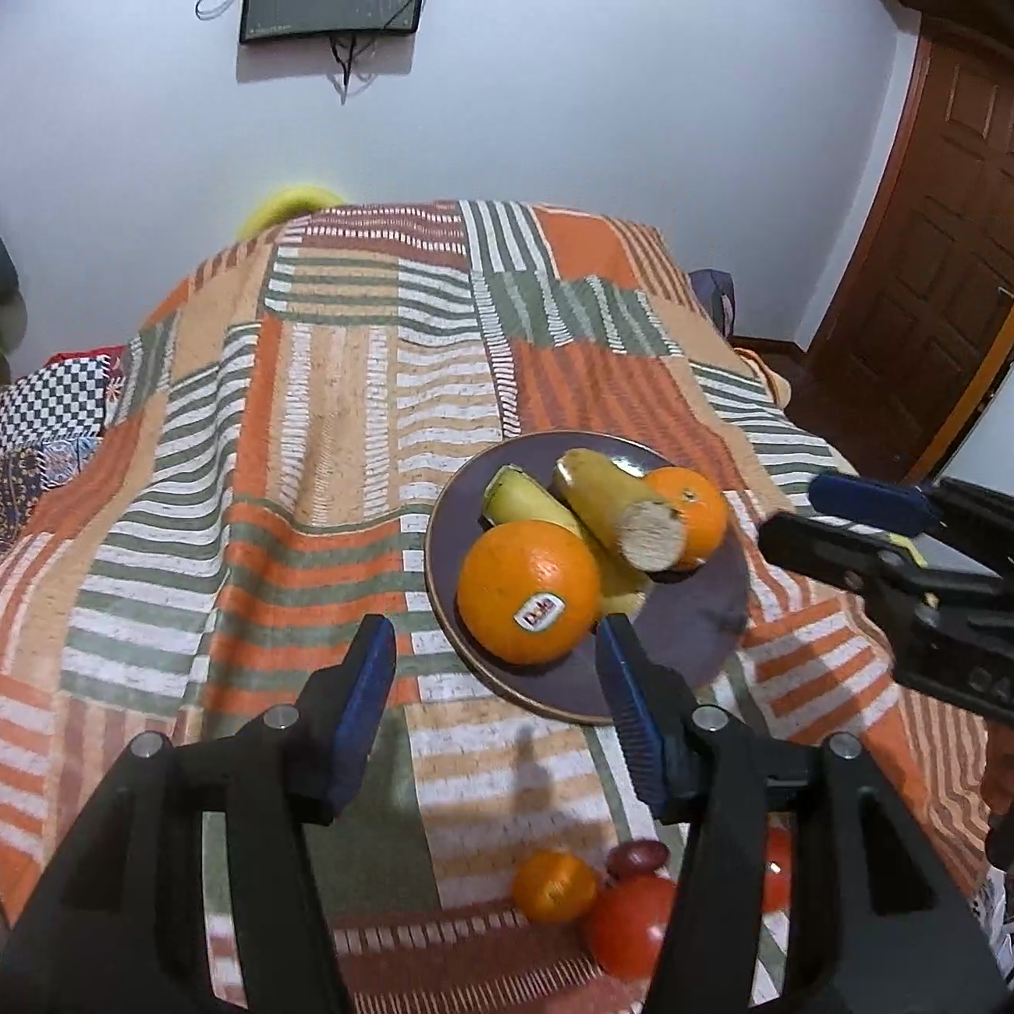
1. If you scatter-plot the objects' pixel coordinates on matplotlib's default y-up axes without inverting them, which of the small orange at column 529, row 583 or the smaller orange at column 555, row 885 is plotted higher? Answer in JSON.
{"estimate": "the smaller orange"}
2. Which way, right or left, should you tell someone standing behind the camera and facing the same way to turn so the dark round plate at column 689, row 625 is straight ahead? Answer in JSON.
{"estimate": "right"}
